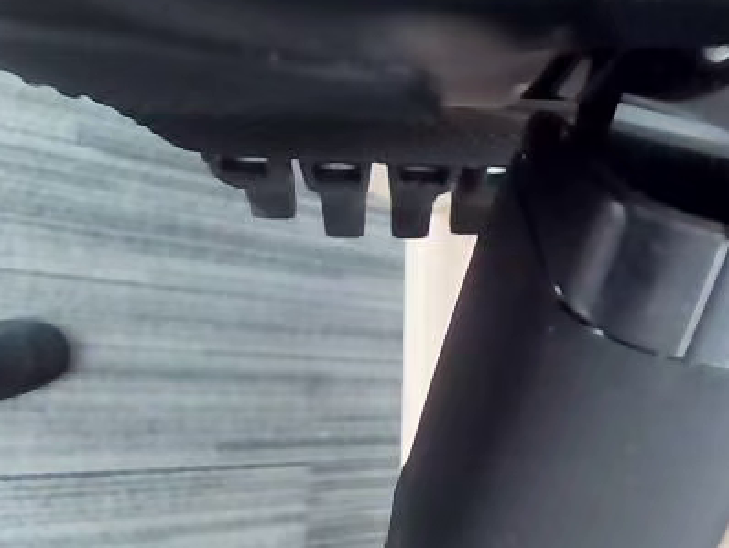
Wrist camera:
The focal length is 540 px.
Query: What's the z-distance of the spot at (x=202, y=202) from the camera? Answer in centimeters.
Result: 63.5
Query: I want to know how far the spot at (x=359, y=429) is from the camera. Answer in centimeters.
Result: 65.8
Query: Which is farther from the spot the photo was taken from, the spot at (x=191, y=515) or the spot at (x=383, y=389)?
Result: spot at (x=383, y=389)
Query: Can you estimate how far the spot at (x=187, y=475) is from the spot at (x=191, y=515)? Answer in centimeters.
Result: 4.1
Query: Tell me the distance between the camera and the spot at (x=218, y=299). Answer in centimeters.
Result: 62.1
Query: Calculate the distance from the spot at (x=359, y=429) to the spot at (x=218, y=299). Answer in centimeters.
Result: 22.4
